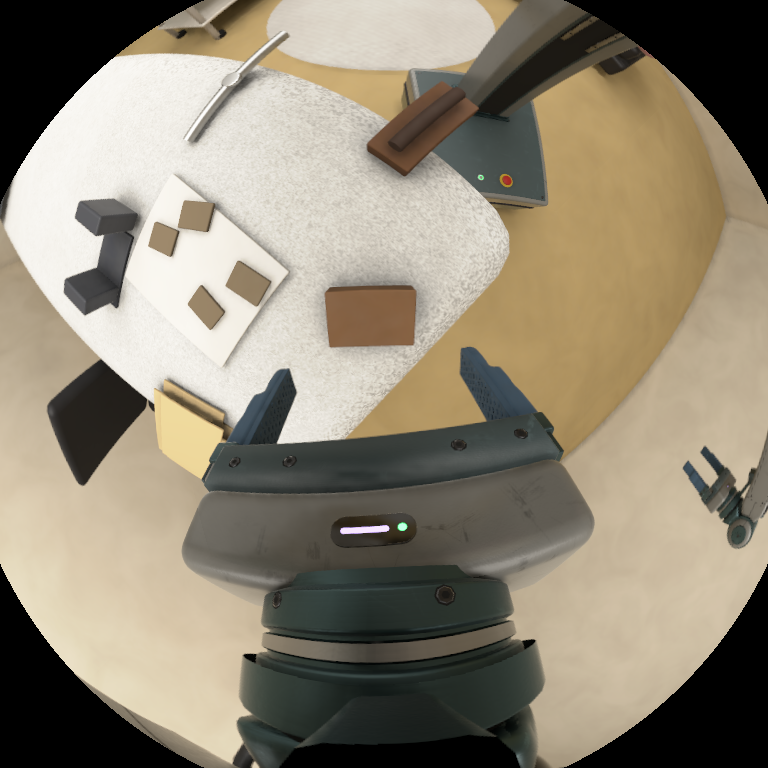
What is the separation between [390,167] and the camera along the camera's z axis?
19.2 centimetres

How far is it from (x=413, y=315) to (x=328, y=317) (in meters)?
0.085

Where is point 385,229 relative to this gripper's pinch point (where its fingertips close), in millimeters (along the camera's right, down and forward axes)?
(7, -149, 65)

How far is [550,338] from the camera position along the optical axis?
1.140m

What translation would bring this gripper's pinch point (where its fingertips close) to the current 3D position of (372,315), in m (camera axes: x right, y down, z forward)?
(-0.006, -0.059, 0.083)

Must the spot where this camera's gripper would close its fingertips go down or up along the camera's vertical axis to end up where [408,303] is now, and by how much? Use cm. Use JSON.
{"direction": "up", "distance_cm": 7.1}

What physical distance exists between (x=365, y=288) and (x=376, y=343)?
0.190 ft

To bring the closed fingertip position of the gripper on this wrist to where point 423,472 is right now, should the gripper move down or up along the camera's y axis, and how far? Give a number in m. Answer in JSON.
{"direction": "down", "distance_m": 0.032}

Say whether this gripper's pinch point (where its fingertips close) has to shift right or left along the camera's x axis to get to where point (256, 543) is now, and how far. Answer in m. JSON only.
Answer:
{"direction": "left", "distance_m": 0.025}

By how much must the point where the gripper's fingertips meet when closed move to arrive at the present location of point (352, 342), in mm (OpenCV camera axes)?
(-27, -34, 97)

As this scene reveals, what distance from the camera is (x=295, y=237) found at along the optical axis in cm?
22.6

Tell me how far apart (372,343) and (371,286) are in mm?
60

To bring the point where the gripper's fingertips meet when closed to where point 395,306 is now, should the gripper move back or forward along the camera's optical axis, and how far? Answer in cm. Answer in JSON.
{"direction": "forward", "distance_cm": 8.0}

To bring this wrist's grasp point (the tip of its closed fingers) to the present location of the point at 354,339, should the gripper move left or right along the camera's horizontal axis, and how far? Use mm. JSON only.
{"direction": "left", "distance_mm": 25}

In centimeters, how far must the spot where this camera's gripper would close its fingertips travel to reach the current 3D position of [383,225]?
16.5

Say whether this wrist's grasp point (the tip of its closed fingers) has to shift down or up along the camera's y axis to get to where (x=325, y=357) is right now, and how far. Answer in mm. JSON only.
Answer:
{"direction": "up", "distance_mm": 23}

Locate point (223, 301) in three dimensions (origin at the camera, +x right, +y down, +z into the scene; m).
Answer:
(-0.187, -0.096, 0.246)

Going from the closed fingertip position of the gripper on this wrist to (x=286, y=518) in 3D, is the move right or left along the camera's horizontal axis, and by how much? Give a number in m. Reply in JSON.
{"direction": "left", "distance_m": 0.018}

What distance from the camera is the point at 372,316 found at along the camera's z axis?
0.248 metres

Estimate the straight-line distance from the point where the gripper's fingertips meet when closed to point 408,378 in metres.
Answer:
1.072
